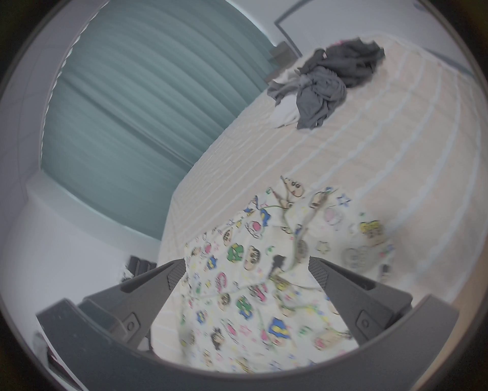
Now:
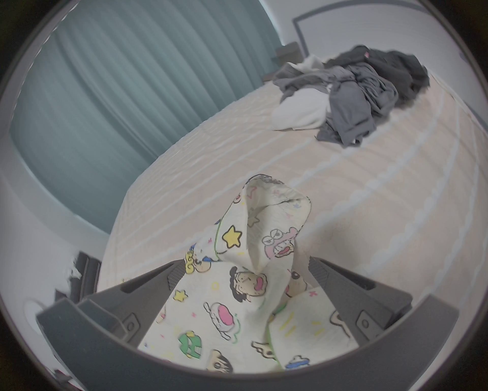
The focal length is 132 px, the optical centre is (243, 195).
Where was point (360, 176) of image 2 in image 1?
[316, 143]
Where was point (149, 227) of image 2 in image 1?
[202, 206]
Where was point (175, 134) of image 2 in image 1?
[202, 143]
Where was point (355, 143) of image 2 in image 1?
[317, 125]
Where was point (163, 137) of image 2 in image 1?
[193, 147]
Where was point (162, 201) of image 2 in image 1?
[209, 189]
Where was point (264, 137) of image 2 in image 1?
[268, 134]
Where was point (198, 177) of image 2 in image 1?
[231, 168]
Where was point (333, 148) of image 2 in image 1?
[305, 131]
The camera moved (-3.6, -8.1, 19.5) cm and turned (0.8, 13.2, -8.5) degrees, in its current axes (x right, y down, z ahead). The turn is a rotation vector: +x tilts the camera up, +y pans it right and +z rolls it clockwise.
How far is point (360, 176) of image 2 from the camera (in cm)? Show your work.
Match in image 1: (316, 143)
Lens distortion: too large to triangulate
Depth ≈ 15.5 cm
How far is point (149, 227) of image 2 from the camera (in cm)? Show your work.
Match in image 1: (202, 206)
Lens distortion: too large to triangulate
Depth ≈ 36.2 cm
